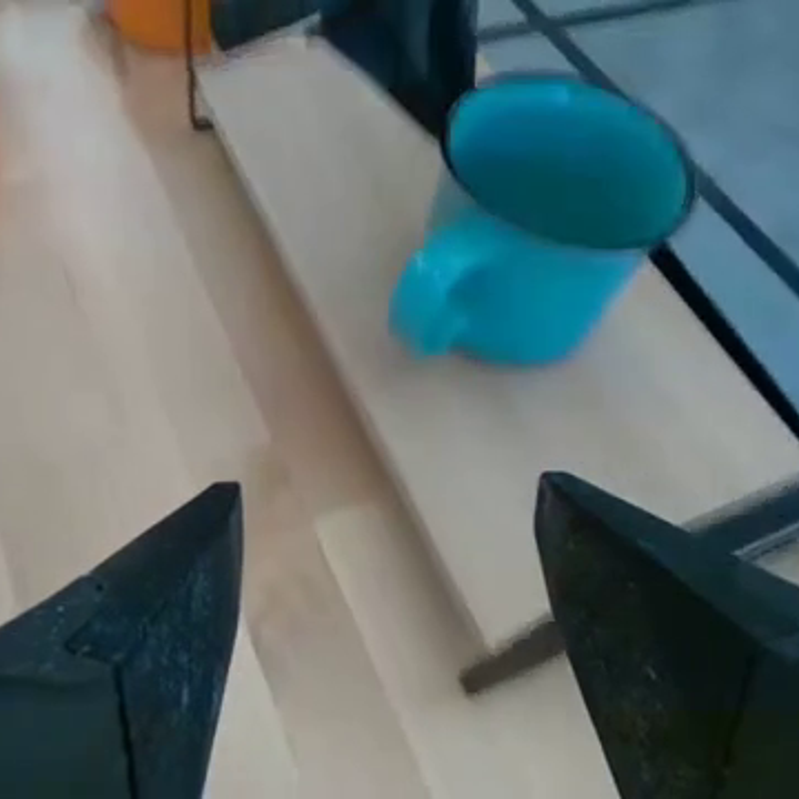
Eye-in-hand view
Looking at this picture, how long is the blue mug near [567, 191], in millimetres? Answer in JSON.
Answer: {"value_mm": 137}
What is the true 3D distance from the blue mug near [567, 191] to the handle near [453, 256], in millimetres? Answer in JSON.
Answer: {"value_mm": 89}
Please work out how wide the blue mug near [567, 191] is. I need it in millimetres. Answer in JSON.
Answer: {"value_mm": 90}
